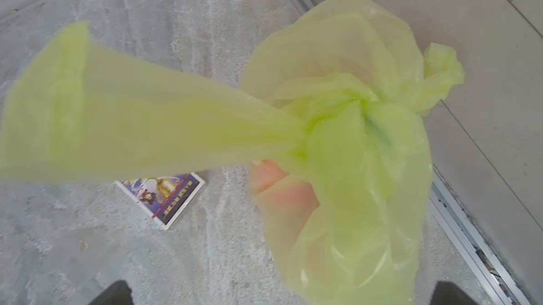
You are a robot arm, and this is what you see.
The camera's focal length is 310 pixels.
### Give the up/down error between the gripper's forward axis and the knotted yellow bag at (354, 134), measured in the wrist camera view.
0.8 in up

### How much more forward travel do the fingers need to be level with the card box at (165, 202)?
7.5 in

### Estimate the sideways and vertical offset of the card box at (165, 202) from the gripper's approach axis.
4.9 in left, 5.1 in down

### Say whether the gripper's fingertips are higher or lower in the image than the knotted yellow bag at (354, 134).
lower

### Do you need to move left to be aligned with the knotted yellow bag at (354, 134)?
no

